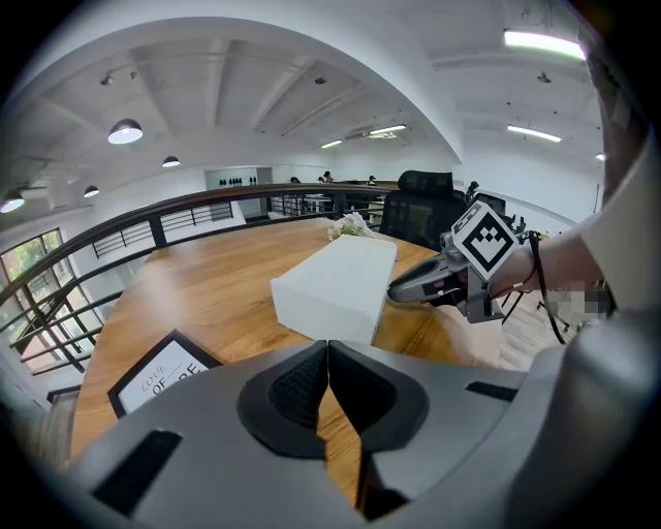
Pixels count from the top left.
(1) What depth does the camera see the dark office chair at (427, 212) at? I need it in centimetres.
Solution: 75.3
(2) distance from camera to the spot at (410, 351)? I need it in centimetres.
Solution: 18.4
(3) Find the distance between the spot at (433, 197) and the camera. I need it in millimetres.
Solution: 728
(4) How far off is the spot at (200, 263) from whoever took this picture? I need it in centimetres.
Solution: 40.9
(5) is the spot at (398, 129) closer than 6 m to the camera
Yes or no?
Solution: yes
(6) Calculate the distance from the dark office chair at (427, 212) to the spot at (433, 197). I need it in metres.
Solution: 0.092
